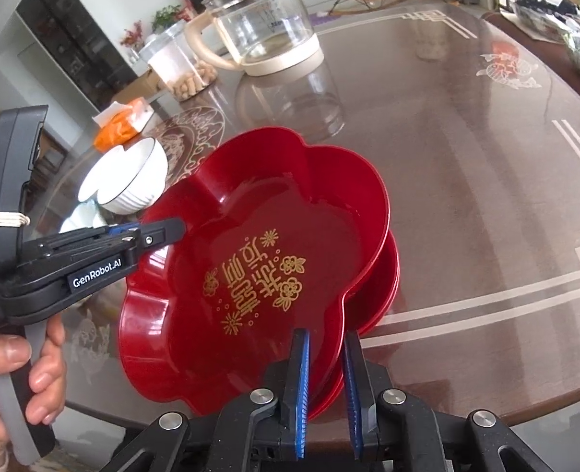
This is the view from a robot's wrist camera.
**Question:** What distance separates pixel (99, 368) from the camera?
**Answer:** About 27.0 centimeters

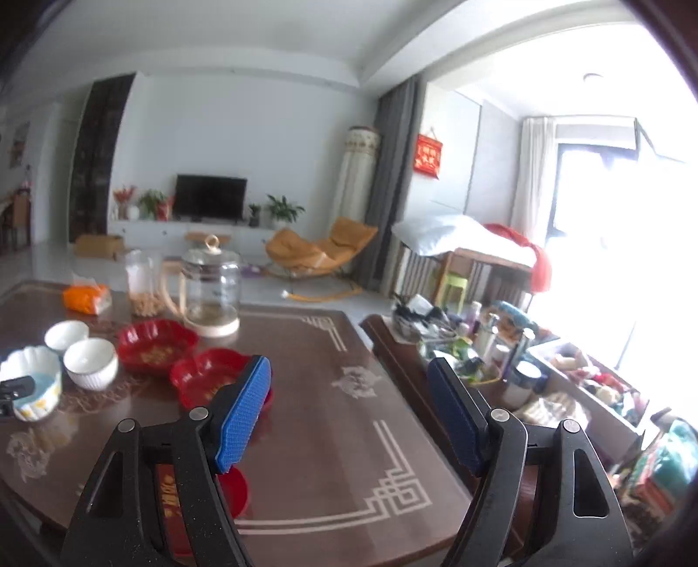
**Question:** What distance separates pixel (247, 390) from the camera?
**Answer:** About 8.9 centimeters

